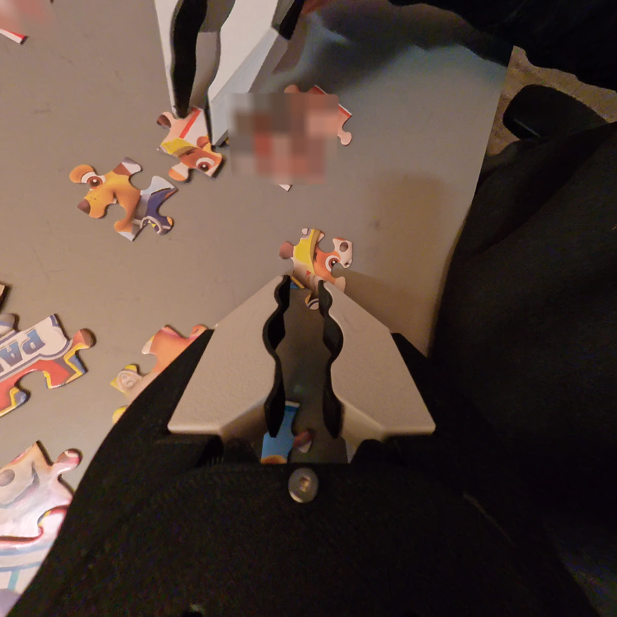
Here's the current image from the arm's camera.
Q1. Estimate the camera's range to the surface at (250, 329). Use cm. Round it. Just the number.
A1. 10

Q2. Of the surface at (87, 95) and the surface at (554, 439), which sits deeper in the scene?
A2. surface at (87, 95)

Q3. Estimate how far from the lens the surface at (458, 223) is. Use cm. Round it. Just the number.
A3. 19

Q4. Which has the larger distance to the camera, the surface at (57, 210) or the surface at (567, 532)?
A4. surface at (57, 210)

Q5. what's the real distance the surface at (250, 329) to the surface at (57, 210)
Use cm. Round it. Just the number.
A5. 13

